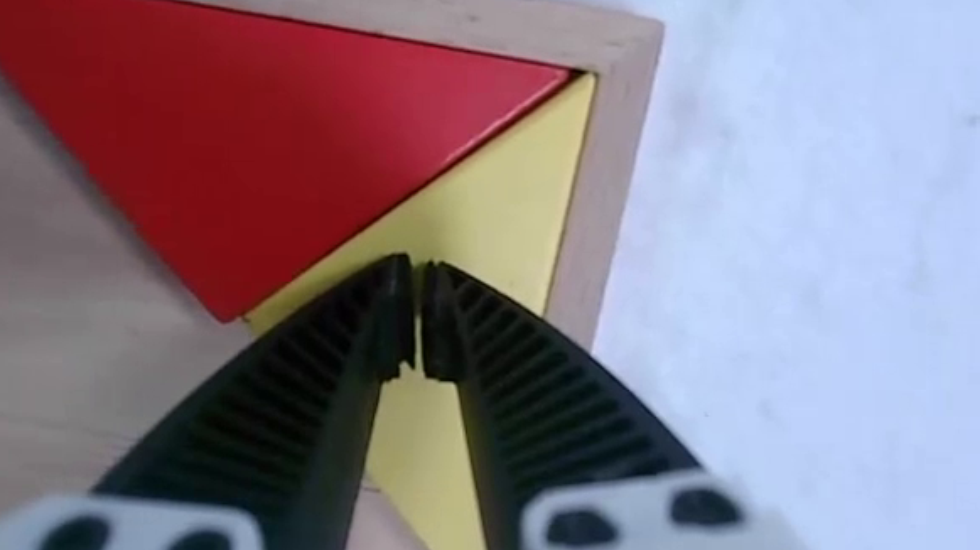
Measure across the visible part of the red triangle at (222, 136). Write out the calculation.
True span: about 4.6 cm
Edge pixels: (195, 292), (244, 13)
Apparent span = sqrt((244 - 195)^2 + (292 - 13)^2) = 283 px
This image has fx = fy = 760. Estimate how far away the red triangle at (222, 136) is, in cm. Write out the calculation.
Distance = focal length * true span / apparent span = 760 * 4.6 / 283 = 12.4 cm
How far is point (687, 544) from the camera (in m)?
0.07
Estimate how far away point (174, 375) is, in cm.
13.1
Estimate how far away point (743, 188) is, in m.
0.14
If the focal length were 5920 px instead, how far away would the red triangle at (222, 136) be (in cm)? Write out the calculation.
Distance = focal length * true span / apparent span = 5920 * 4.6 / 283 = 96.2 cm
